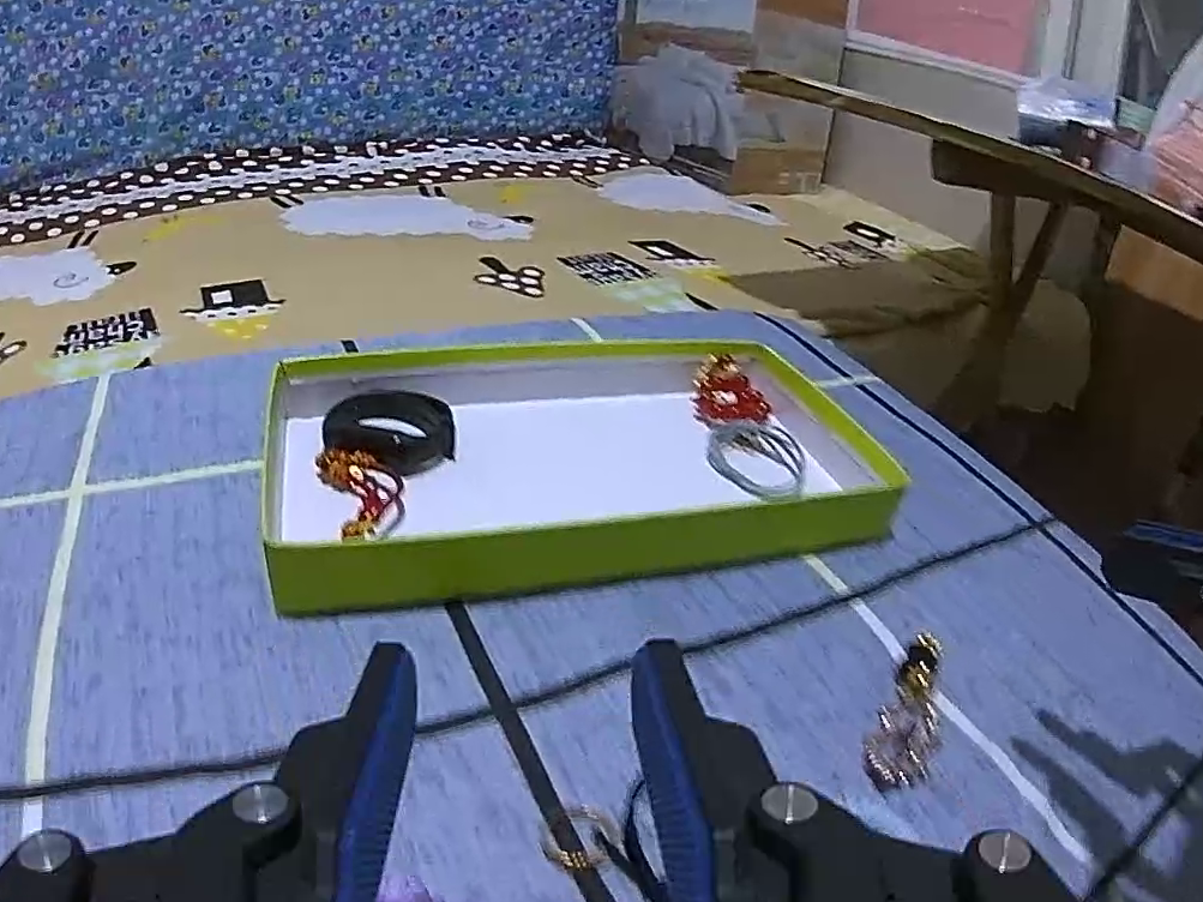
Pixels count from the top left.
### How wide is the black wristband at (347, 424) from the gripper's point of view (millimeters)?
Approximately 61 millimeters

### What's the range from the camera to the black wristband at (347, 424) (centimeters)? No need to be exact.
Approximately 34 centimeters

